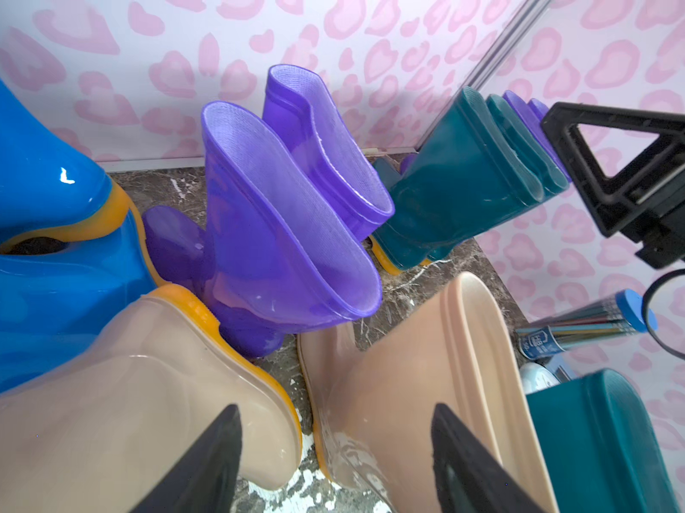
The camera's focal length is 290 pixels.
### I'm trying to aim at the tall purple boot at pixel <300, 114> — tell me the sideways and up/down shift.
31 mm to the left, 78 mm up

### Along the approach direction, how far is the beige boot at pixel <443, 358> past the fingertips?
about 86 mm

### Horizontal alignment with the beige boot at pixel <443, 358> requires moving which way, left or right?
right

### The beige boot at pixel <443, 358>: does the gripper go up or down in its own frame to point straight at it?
down

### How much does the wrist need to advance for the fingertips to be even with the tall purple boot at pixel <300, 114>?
about 216 mm

